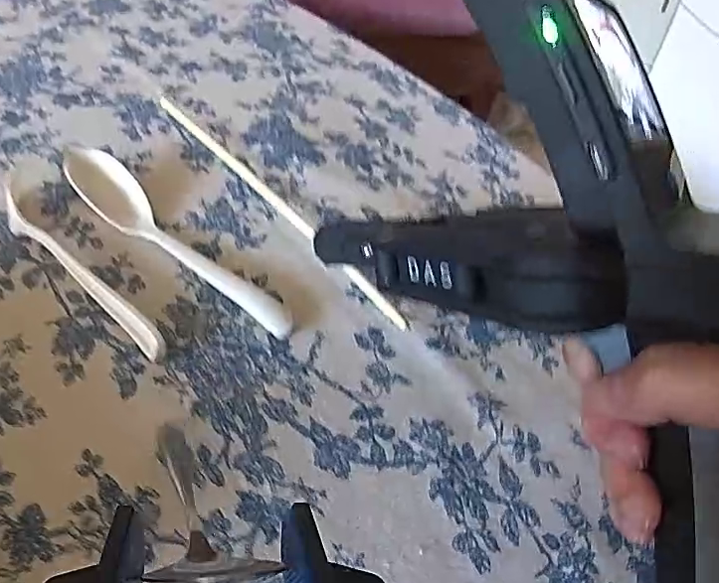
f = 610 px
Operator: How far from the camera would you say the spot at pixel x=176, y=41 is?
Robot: approximately 0.495 meters
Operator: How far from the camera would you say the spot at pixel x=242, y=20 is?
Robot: approximately 0.564 meters
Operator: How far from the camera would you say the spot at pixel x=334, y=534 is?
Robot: approximately 0.212 meters
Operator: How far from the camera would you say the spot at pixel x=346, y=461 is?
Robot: approximately 0.236 meters
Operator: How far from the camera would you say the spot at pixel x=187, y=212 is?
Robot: approximately 0.322 meters
